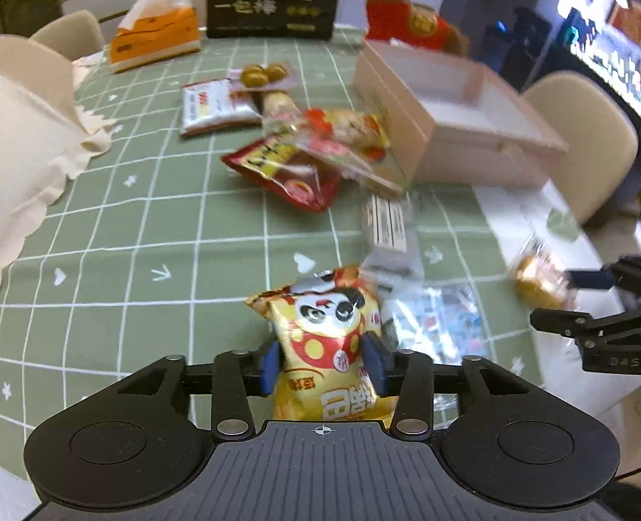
[request] Estimate the camera's range to the surface at (x=356, y=155). Reply in plain English.
[reply] The camera is separated from the surface at (x=356, y=155) by 25.1 cm.
[request] Estimate how far from the lens the surface at (x=412, y=69) is. Reply in plain English.
[reply] Looking through the camera, the surface at (x=412, y=69) is about 33.7 cm away.
[request] What's farther from the viewpoint: the surface at (x=314, y=16) or the surface at (x=475, y=384)? Reply in plain English.
[reply] In this photo, of the surface at (x=314, y=16) and the surface at (x=475, y=384), the more distant one is the surface at (x=314, y=16).
[request] Estimate the camera's range to the surface at (x=223, y=189). Reply in plain English.
[reply] Relative to the camera, the surface at (x=223, y=189) sits at a depth of 23.5 cm.
[request] Pick the farther one: the surface at (x=448, y=217) or the surface at (x=400, y=441). Reply in plain English.
[reply] Comparing how far the surface at (x=448, y=217) and the surface at (x=400, y=441) are from the camera, the farther is the surface at (x=448, y=217).
[request] Estimate the distance that separates the surface at (x=356, y=155) and the surface at (x=223, y=189). Reply in plain English.
[reply] The distance separating the surface at (x=356, y=155) and the surface at (x=223, y=189) is roughly 11.6 cm.
[request] Straight-line distance, the surface at (x=400, y=441) to the surface at (x=475, y=384)? Reply in plain English.
[reply] In the real scene, the surface at (x=400, y=441) and the surface at (x=475, y=384) are separated by 3.2 cm, point to point.
